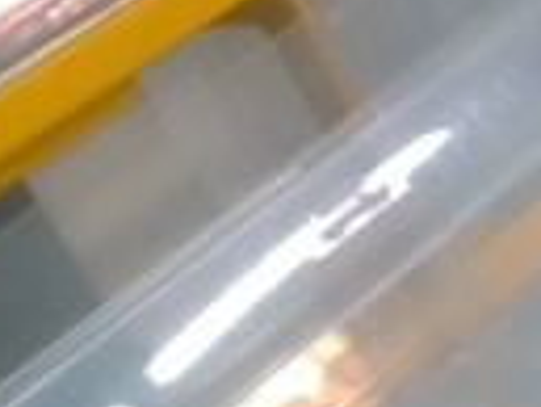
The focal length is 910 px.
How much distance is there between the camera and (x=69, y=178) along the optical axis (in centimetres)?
18.2

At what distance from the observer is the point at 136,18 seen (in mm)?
178

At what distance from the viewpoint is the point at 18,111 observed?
168 mm

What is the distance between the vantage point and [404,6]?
8.21 inches

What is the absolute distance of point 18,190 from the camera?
17.5cm

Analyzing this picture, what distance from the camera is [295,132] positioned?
0.678 feet

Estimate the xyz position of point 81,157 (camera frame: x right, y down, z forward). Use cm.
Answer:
(-3.9, -0.9, 18.2)

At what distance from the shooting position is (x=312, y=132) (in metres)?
0.208

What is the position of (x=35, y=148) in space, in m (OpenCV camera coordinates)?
(-0.046, -0.011, 0.172)

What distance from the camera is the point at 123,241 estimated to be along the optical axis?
19.0 cm

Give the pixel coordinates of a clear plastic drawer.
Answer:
(295,362)
